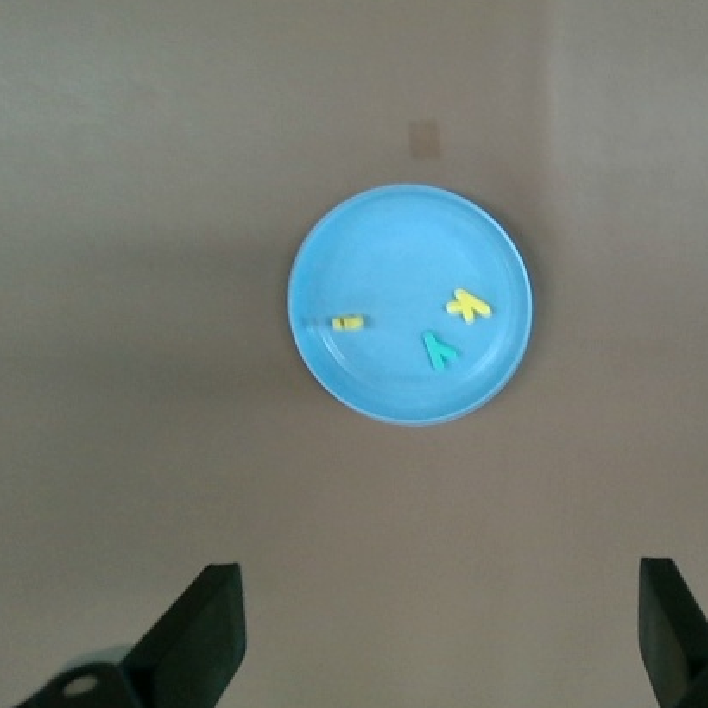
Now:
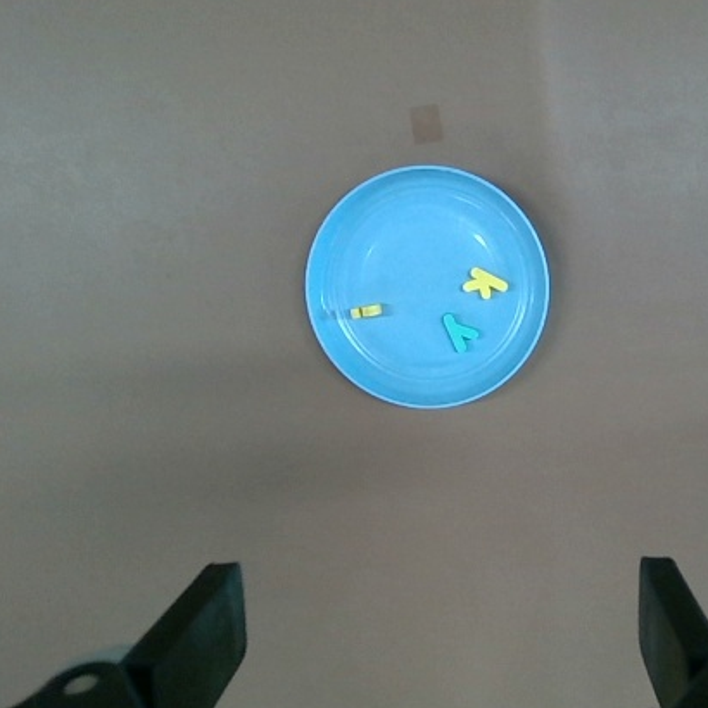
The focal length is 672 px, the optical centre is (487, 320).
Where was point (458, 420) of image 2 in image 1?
[429, 434]
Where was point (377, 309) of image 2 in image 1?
[358, 321]
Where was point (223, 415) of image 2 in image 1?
[198, 408]
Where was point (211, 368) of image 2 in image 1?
[188, 362]
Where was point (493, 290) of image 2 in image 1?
[475, 313]
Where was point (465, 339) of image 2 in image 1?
[444, 358]
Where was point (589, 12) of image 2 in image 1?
[601, 43]
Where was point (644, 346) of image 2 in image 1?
[619, 380]
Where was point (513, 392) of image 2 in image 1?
[486, 413]
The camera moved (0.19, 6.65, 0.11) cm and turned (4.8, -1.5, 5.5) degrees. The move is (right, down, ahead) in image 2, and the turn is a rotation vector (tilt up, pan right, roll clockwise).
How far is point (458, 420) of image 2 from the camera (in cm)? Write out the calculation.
In image 1: (429, 434)
Lens distortion: small
Without the rotation = (429, 434) rotated by (-4.8, 1.5, -5.5) degrees = (460, 497)
Shift in y = 497 - 420 = 77 px
Pixels from centre = 497 - 320 = 177 px
Depth = (focal length * move down - pixels from centre * move ahead) / shift = (672 * 6.65 - 177 * 0.11) / 77 = (4468.8 - 19.47) / 77 = 4449.33 / 77 = 57.8 cm
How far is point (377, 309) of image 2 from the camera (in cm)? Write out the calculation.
In image 1: (358, 321)
Lens distortion: small
Without the rotation = (358, 321) rotated by (-4.8, 1.5, -5.5) degrees = (379, 389)
Shift in y = 389 - 309 = 80 px
Pixels from centre = 389 - 320 = 69 px
Depth = (focal length * move down - pixels from centre * move ahead) / shift = (672 * 6.65 - 69 * 0.11) / 80 = (4468.8 - 7.59) / 80 = 4461.21 / 80 = 55.8 cm
